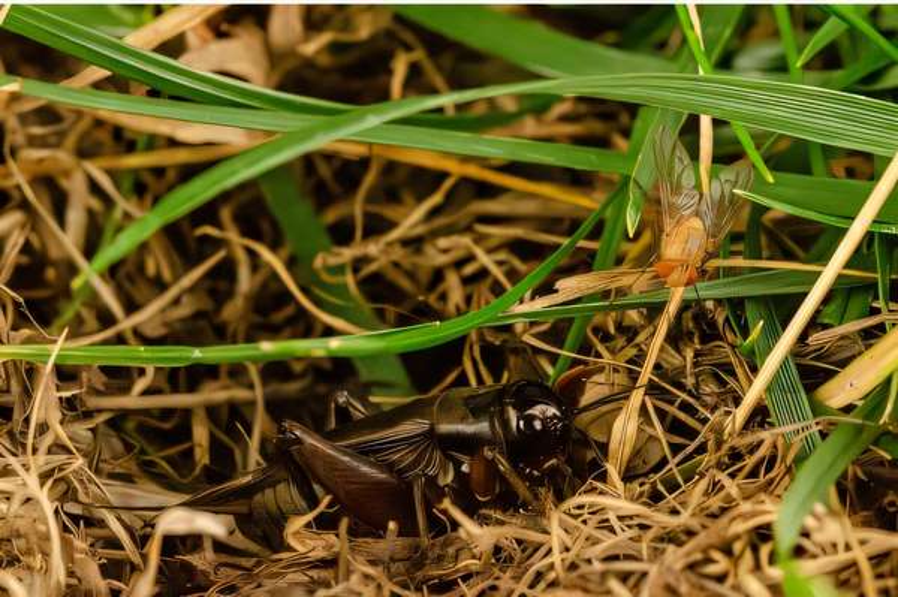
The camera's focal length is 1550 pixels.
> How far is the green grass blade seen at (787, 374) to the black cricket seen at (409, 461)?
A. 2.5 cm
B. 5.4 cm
A
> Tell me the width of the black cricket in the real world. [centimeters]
0.8 cm
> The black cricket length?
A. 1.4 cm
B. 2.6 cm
B
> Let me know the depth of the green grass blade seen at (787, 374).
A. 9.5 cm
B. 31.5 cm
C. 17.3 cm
A
